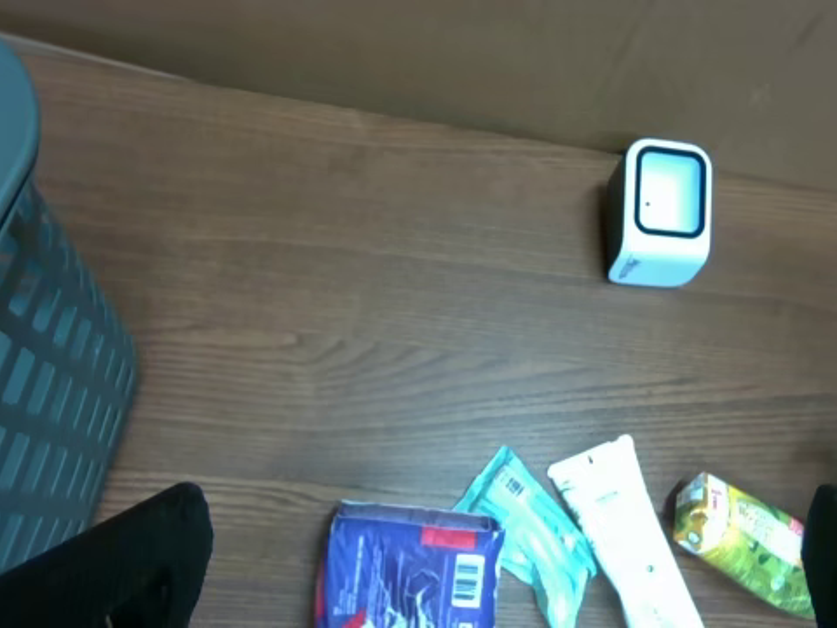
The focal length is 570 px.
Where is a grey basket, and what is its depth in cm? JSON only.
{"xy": [35, 348], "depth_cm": 27.9}
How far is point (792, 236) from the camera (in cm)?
64.8
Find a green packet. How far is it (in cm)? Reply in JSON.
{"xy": [548, 559], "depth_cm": 43.3}
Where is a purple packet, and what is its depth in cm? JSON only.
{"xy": [412, 557], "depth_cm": 38.1}
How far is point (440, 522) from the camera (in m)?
0.398
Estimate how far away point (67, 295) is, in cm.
30.0
